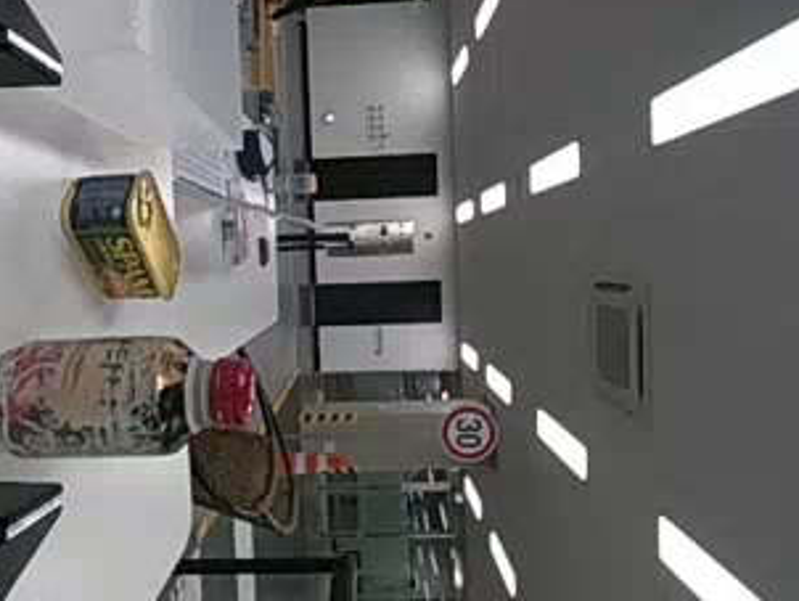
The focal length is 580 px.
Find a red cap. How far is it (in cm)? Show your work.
Position in the image: (234, 371)
Edges: (234, 358), (234, 427)
Size in the image = 427 - 358 = 69 px
Physical size: about 3.6 cm
Distance from the camera = focal length * physical size / size in the image = 580 * 3.6 / 69 = 30.3 cm
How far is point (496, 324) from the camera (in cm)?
715.2
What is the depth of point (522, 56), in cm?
568.7
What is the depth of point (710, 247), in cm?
281.6
